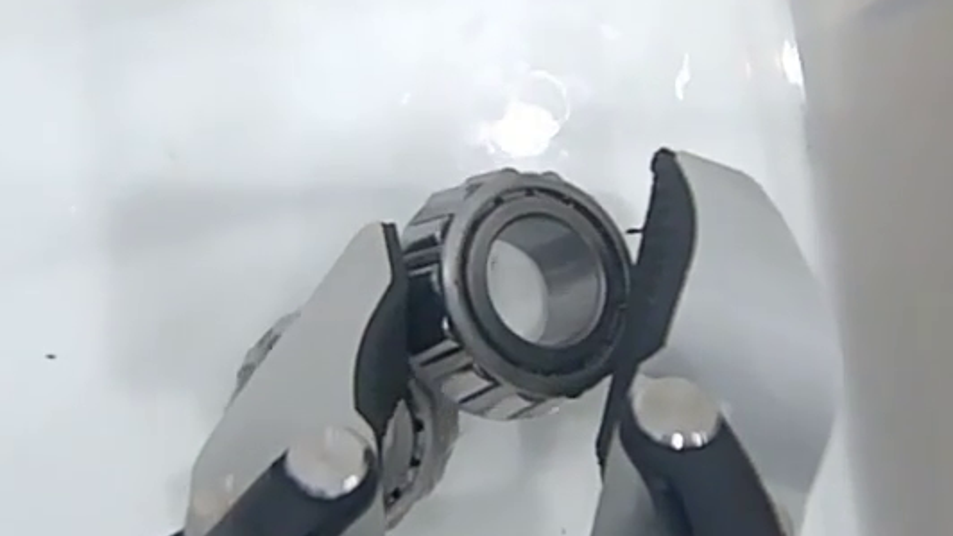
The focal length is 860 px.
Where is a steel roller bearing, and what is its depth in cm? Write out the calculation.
Position in the image: (489, 359)
Edges: (509, 171), (529, 414)
Apparent size = sqrt((529 - 509)^2 + (414 - 171)^2) = 244 px
Real size ≈ 3.4 cm
Distance from the camera = focal length * real size / apparent size = 860 * 3.4 / 244 = 12.0 cm
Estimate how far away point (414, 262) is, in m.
0.119
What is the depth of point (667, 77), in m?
0.144
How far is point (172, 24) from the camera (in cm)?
14.6
